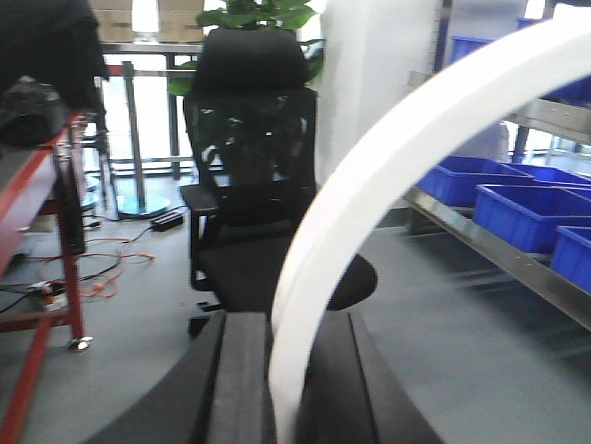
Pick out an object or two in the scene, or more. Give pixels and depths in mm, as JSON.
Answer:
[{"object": "shelf", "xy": [509, 268], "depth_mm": 1837}]

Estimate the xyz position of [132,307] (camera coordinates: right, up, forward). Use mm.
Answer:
(-657, -344, 1976)

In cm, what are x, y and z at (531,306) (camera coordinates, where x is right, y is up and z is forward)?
(99.5, -35.5, 213.9)

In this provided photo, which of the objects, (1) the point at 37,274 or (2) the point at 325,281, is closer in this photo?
(2) the point at 325,281

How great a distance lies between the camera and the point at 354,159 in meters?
0.09

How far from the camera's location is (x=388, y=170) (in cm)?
7.8

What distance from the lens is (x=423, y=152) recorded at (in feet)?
0.25

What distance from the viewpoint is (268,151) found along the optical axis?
1709 millimetres

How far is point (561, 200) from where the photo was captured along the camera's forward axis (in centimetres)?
213.5

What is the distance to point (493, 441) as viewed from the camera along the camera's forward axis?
1490mm

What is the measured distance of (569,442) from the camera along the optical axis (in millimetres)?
1499

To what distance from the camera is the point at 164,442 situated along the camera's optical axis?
0.07 meters

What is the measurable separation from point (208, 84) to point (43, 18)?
58.5cm

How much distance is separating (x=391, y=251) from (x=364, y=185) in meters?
2.50

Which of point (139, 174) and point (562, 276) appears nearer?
point (562, 276)

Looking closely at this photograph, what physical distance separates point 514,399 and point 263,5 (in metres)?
1.89

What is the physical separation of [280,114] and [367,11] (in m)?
0.83

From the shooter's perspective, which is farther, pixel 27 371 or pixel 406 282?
pixel 406 282
